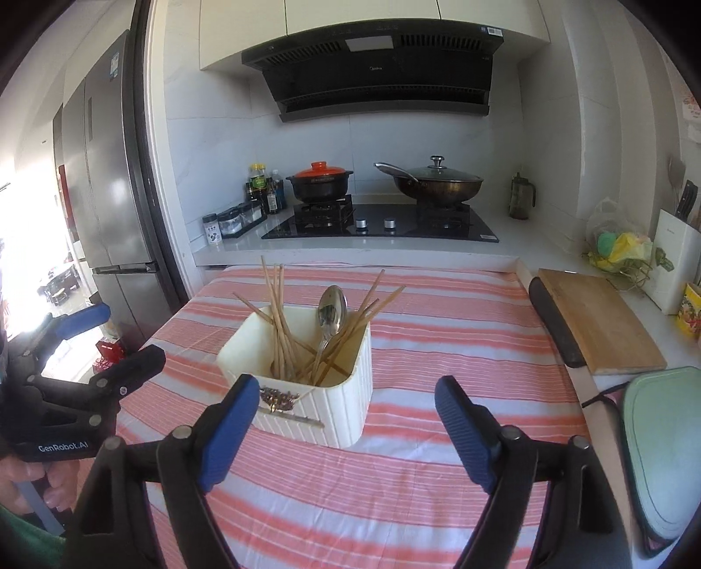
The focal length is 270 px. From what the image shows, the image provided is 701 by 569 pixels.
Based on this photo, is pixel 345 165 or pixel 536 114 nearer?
pixel 536 114

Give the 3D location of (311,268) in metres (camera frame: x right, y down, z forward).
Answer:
(-0.094, -0.093, 0.730)

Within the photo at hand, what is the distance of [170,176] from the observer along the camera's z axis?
2.178 feet

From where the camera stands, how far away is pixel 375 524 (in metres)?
0.213

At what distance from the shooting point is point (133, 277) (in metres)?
0.922

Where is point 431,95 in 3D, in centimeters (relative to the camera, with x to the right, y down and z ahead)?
(33.4, -81.0, 78.1)

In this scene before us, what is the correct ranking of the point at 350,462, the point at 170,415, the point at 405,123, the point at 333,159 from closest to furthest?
the point at 350,462
the point at 170,415
the point at 405,123
the point at 333,159

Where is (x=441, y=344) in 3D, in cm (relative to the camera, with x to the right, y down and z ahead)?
(16.4, 7.1, 43.7)

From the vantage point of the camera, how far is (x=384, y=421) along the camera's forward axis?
32.7 cm

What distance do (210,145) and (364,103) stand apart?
2.075 ft

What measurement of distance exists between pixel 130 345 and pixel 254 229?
1226 mm

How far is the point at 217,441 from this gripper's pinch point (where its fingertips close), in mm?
73

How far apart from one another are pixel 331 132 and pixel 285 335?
1.065m

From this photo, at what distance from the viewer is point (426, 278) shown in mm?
633

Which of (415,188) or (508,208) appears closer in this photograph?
(415,188)

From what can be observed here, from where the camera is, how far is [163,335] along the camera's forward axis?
0.523 m

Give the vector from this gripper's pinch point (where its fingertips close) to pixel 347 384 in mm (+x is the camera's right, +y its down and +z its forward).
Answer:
(1, 38, 111)

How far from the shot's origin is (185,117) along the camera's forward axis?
65.4 centimetres

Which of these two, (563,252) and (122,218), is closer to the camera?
(563,252)

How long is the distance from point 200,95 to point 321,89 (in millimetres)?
478

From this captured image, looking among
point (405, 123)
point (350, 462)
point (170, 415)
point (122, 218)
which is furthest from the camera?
point (405, 123)

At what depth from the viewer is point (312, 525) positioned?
215mm

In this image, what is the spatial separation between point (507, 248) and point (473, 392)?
48.8 centimetres

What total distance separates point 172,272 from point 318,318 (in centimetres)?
77.4

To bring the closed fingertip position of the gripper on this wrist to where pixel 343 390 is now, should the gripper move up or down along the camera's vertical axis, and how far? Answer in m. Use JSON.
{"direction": "down", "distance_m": 0.044}

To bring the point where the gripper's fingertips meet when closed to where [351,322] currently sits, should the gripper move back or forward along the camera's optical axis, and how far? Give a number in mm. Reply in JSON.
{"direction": "forward", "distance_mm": 194}

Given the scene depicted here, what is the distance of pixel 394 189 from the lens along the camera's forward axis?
3.679 ft
